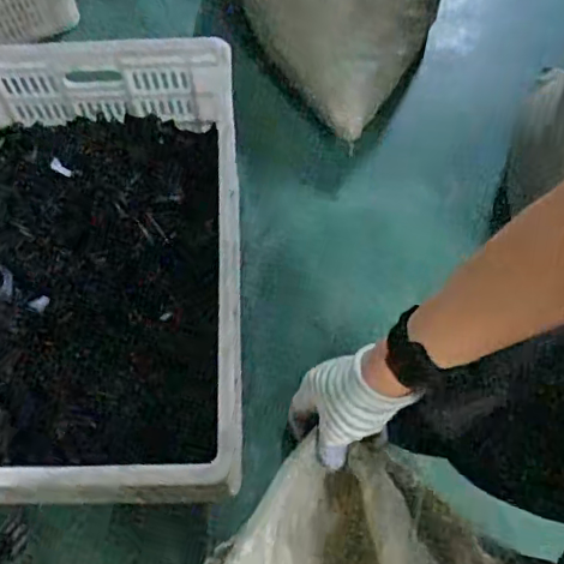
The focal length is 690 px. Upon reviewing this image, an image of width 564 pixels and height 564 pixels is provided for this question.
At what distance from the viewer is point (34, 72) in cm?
109.4

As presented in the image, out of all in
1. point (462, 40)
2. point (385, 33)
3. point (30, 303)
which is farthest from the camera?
point (462, 40)

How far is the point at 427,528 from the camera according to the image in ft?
2.045

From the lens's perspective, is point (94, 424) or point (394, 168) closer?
point (94, 424)

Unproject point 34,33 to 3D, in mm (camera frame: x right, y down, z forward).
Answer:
(-644, -647, 1700)

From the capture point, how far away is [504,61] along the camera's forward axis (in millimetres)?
1755

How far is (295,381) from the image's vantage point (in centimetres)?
146.3

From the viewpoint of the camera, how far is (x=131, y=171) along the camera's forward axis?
1.082 meters

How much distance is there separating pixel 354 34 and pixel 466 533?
114.1 centimetres

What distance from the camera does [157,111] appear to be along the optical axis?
119.4 cm

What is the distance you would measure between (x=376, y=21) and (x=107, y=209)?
0.789 meters

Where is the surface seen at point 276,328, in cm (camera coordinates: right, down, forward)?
(-1.3, 9.5, 145.5)

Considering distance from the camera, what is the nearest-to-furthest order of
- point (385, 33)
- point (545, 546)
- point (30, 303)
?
point (545, 546) → point (30, 303) → point (385, 33)

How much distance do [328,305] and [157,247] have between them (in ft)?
1.763

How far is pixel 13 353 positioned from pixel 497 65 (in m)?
1.334

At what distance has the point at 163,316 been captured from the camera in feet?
3.448

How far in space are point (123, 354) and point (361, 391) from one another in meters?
0.581

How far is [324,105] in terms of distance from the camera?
1514 millimetres

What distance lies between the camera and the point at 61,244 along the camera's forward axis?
3.407 feet

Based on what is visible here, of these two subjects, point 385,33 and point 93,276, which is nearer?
point 93,276

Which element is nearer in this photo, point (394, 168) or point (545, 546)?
point (545, 546)

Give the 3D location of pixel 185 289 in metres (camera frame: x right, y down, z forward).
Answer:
(-0.148, 0.012, 1.048)

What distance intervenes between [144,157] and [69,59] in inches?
7.95
